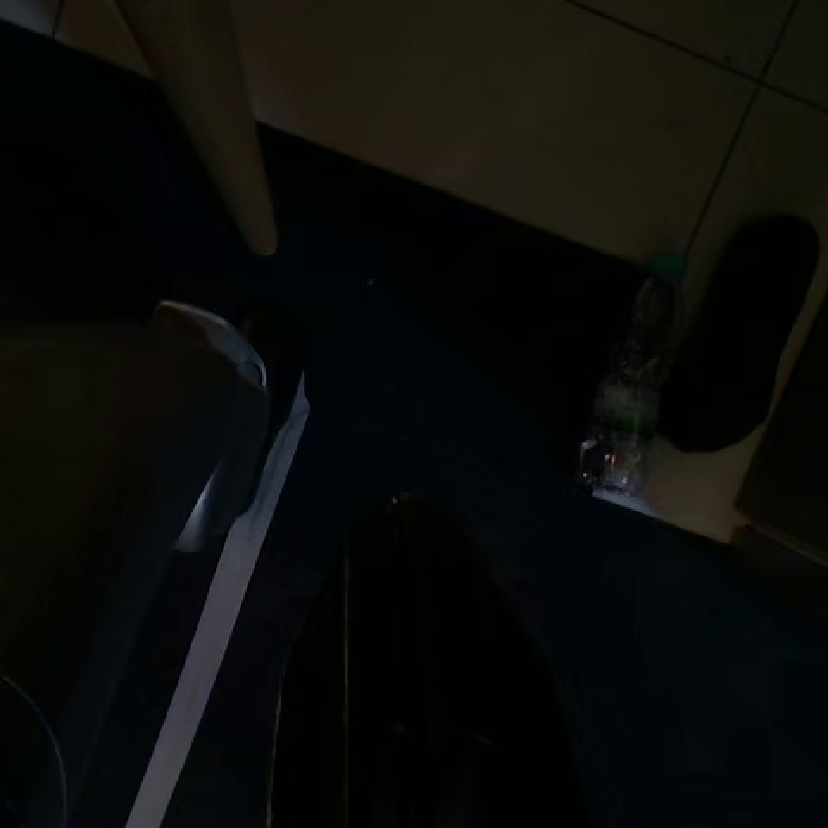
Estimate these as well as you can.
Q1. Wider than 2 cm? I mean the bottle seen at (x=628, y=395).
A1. Yep.

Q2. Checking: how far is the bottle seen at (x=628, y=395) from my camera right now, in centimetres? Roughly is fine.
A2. 55 cm.

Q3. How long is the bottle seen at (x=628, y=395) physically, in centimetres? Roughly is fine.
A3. 20 cm.

